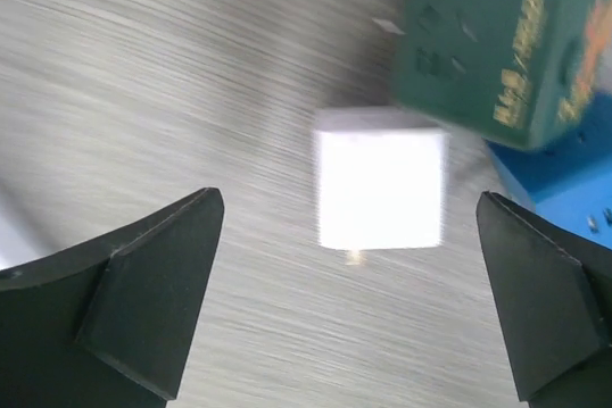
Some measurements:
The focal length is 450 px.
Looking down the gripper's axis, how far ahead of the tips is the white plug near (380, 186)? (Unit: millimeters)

28 millimeters

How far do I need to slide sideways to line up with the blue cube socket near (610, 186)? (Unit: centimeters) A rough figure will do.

9 centimeters to the right

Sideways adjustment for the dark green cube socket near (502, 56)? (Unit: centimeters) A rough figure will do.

5 centimeters to the right

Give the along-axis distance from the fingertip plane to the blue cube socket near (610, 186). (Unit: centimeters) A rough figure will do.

1 centimeter

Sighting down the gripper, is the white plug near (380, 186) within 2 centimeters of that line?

no

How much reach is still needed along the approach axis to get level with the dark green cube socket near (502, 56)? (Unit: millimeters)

26 millimeters

